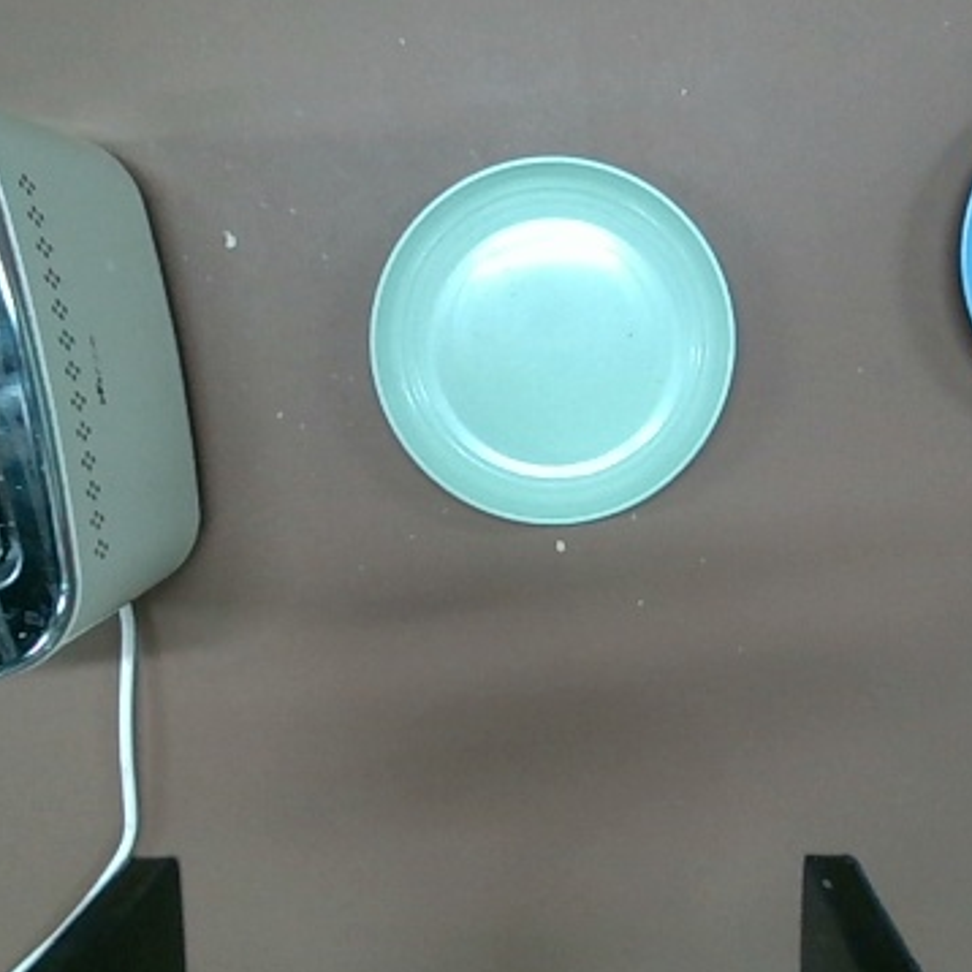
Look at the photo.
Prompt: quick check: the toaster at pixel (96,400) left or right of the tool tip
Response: With the gripper as reference, the toaster at pixel (96,400) sits to the left.

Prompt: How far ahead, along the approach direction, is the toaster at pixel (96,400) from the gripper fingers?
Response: In the gripper's forward direction, the gap from the tips to the toaster at pixel (96,400) measures 0.316 metres.

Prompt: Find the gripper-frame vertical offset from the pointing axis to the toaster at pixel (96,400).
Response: The TCP, moving up or down in the end effector's frame to center on the toaster at pixel (96,400), needs to go 0.071 metres up.

